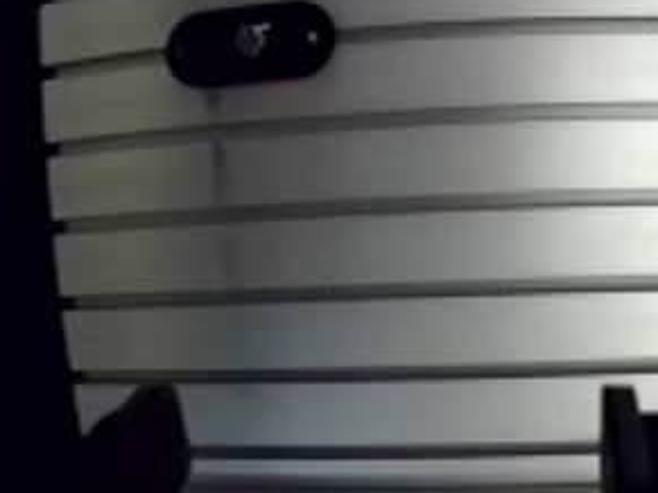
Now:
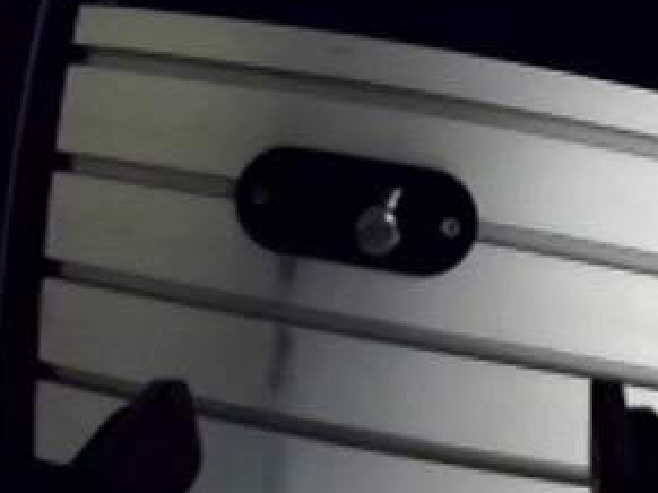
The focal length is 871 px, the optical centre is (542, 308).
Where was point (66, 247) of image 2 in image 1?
[60, 132]
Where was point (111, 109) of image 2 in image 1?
[74, 27]
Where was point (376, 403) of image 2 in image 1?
[294, 180]
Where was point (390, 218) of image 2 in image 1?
[258, 32]
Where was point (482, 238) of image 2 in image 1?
[342, 39]
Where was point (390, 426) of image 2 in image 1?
[307, 195]
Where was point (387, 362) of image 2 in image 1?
[300, 149]
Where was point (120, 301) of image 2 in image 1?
[103, 158]
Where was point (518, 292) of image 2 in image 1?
[378, 72]
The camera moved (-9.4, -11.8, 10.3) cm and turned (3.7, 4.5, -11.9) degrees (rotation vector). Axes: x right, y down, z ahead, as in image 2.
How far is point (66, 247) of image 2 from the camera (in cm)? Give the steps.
Match in image 1: (60, 132)
Lens distortion: too large to triangulate
Depth by eye ≈ 35.8 cm
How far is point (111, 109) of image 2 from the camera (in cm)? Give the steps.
Match in image 1: (74, 27)
Lens distortion: too large to triangulate
Depth by eye ≈ 35.1 cm
